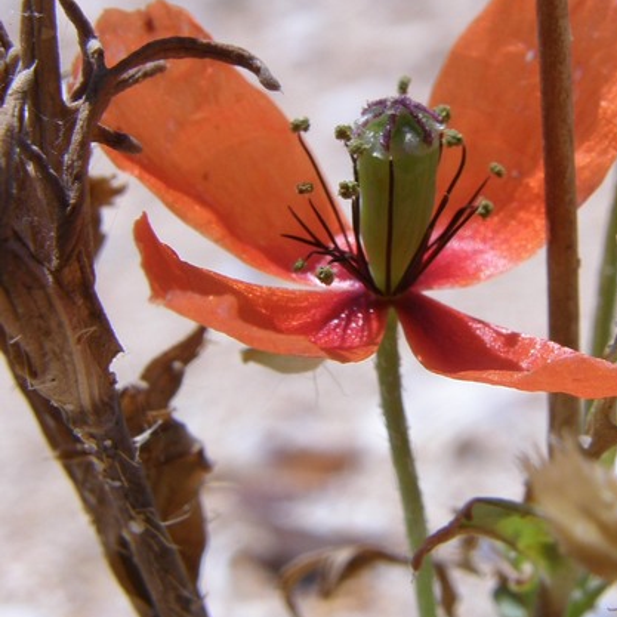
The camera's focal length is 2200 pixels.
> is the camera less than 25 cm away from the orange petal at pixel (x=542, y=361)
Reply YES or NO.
YES
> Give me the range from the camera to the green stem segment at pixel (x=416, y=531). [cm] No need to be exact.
I'd say 21 cm.
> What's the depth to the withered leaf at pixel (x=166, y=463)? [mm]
About 202 mm from the camera.
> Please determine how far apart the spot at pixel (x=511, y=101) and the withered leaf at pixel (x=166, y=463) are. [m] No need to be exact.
Estimated: 0.05 m.
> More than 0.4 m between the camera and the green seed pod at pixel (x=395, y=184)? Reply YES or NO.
NO
